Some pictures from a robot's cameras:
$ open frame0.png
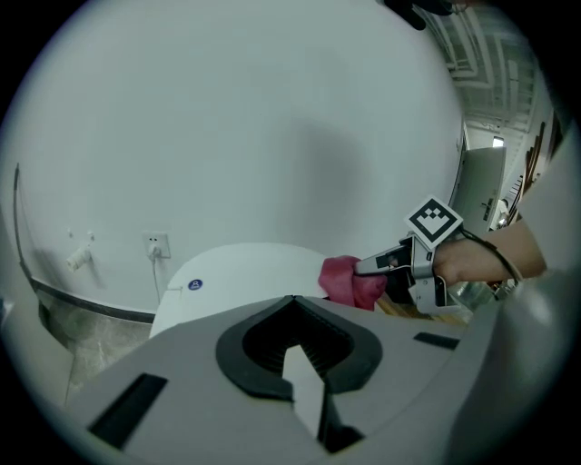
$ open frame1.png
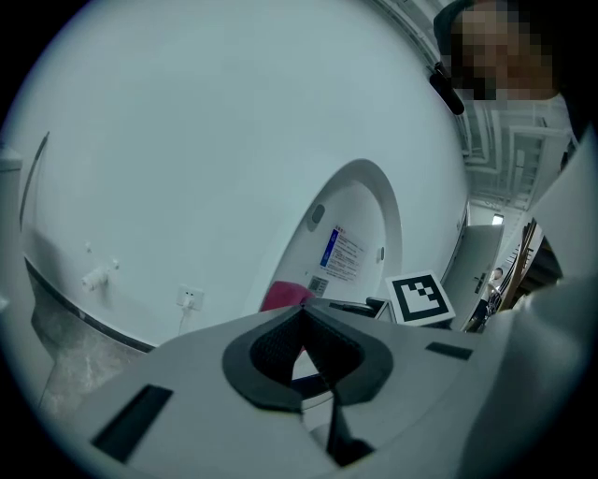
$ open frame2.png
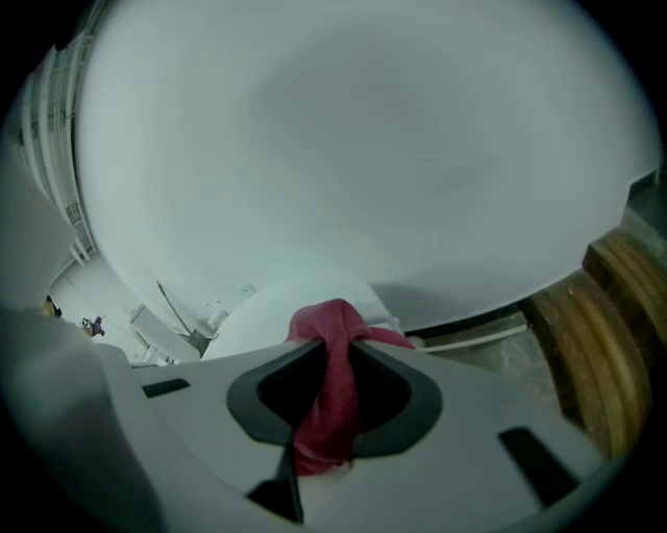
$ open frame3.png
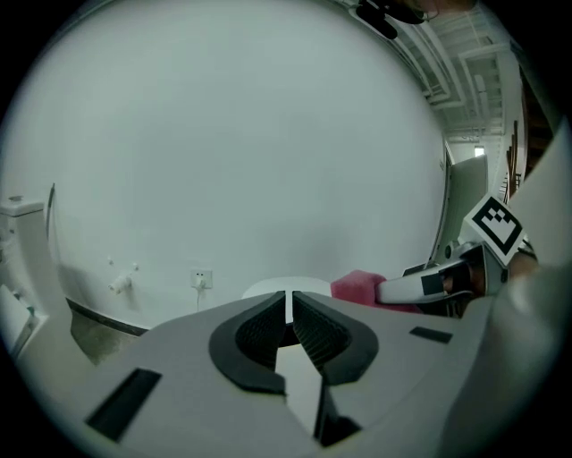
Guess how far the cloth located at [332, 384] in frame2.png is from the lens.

9.0 cm

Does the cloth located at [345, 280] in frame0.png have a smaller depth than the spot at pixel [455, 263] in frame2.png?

yes

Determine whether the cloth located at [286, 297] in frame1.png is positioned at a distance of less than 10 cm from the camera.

no

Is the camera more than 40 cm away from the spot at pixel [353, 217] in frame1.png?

no

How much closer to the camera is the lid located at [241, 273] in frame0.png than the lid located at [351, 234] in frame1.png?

10.7 cm

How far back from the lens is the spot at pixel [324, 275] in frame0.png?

23.8 cm

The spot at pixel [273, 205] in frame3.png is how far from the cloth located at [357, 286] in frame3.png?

41.4 cm

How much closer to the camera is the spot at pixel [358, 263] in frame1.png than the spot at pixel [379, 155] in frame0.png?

12.2 cm

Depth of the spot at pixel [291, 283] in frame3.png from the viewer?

42.8 cm

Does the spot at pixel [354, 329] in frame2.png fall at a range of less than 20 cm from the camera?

yes

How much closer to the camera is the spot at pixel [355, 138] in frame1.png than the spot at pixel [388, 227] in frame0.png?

24.2 cm

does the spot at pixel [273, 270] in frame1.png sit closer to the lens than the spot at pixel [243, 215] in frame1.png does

yes

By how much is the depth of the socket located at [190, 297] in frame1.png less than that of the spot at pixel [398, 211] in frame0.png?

30.4 cm

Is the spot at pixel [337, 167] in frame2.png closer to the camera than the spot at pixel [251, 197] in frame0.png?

yes

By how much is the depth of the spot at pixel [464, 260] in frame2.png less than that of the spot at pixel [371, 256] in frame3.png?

42.5 cm

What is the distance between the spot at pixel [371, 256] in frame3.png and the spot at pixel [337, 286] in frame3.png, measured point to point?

76.1 cm

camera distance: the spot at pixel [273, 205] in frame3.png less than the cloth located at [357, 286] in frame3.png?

no

